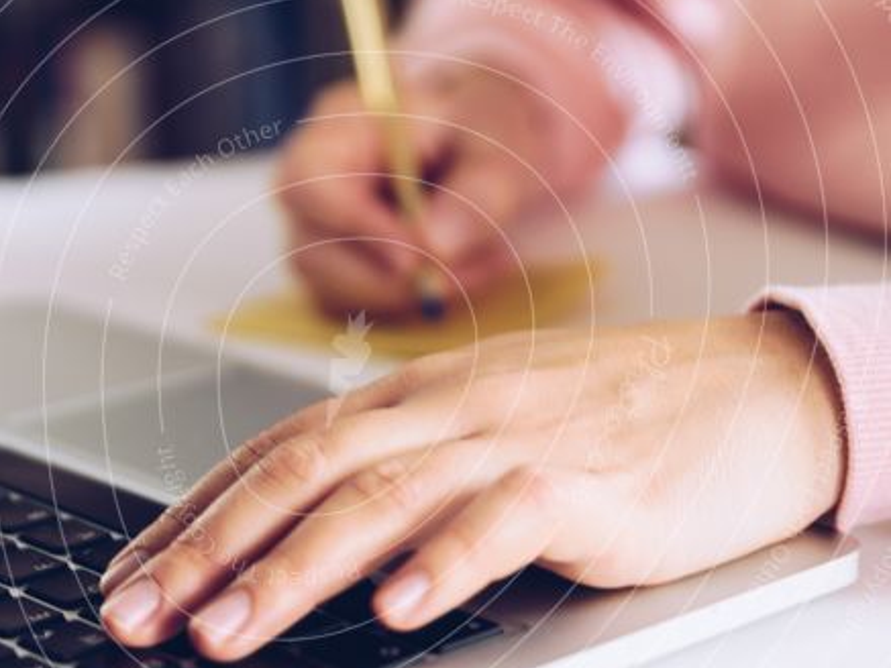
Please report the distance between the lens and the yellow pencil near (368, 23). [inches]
38.7 inches or so.
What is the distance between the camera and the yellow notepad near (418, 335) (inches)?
Its depth is about 36.1 inches.
